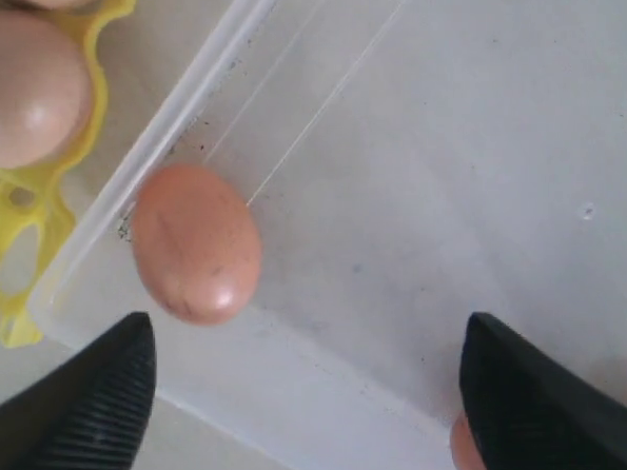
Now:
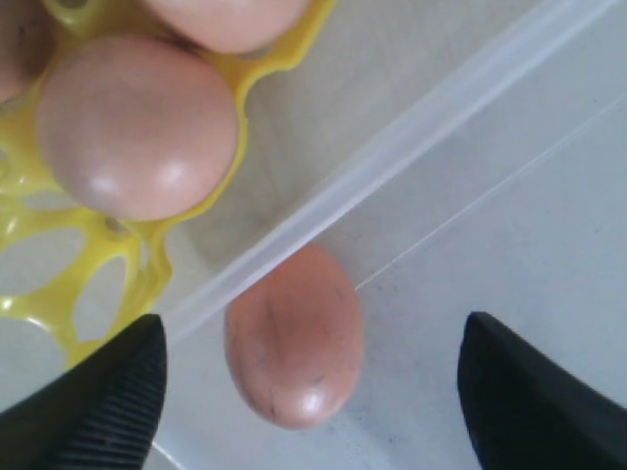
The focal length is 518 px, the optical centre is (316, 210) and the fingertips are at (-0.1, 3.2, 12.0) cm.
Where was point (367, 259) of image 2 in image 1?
[251, 173]
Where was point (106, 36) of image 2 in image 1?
out of view
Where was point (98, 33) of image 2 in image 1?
out of view
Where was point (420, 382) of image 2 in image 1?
[324, 274]
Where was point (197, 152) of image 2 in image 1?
[53, 94]
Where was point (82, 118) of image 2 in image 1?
out of view
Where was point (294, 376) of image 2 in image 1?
[197, 274]
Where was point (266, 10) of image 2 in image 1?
out of view
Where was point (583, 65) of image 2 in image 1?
out of view
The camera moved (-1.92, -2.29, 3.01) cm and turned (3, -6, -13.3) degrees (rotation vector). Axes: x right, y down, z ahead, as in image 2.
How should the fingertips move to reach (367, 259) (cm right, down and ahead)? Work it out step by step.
Same point in image 1: (251, 173)
Lens distortion: small
Corrected for the turn = (251, 173) rotated by (-3, 6, 13.3) degrees = (312, 193)
Shift in y = 193 - 259 = -66 px
Pixels from centre = 193 - 210 = -17 px
Depth = (focal length * move down - pixels from centre * move ahead) / shift = (518 * (-2.29) - (-17) * 3.01) / (-66) = (-1186.22 - (-51.17)) / (-66) = -1135.05 / (-66) = 17.2 cm
Right of the camera = (x - centre x) * depth / focal length = (367 - 316) * 17.2 / 518 = 1.7 cm
Down from the camera = (y - centre y) * depth / focal length = (259 - 210) * 17.2 / 518 = 1.6 cm
From the fingertips = (right, down, depth) - fingertips = (1.7, 1.6, 17.2) - (-0.1, 3.2, 12.0) = (1.8, -1.6, 5.2) cm
Between the fingers? no
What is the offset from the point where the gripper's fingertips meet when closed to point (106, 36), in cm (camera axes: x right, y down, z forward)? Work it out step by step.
Same point in image 1: out of view, so can't triangulate
Depth by eye: about 11.3 cm
Right of the camera = (x - centre x) * depth / focal length = (106 - 316) * 11.3 / 518 = -4.6 cm
Down from the camera = (y - centre y) * depth / focal length = (36 - 210) * 11.3 / 518 = -3.8 cm
From the fingertips = (right, down, depth) - fingertips = (-4.6, -3.8, 11.3) - (-0.1, 3.2, 12.0) = (-4.5, -7.0, -0.7) cm
Between the fingers? no
